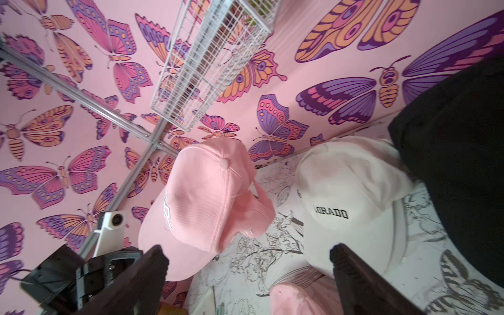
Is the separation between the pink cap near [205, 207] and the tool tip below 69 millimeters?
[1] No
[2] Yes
1
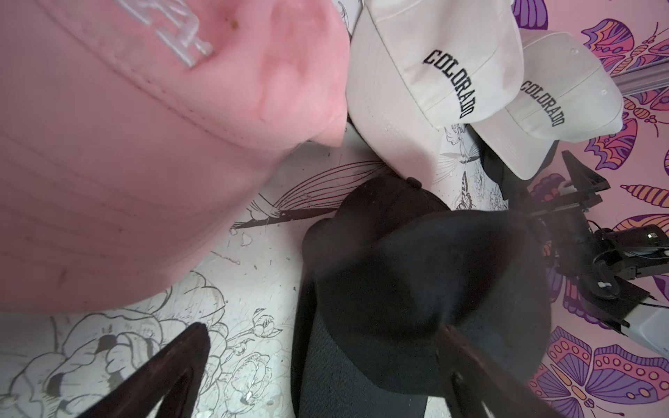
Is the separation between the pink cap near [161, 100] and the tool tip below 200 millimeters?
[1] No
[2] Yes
2
